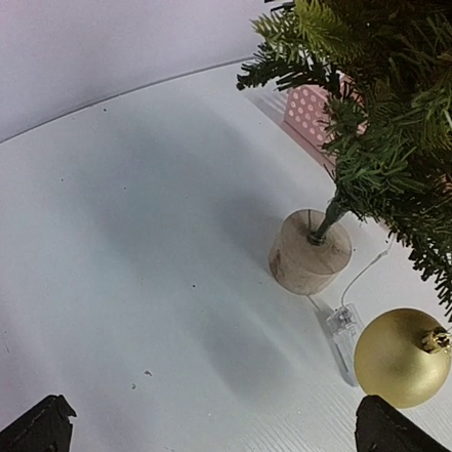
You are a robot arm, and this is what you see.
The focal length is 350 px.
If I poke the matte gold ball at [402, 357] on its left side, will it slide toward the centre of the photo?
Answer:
no
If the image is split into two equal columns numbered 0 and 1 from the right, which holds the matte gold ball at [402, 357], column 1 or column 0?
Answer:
column 0
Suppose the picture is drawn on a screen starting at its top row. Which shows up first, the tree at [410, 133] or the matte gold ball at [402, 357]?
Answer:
the tree
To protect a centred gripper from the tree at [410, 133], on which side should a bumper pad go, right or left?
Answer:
right
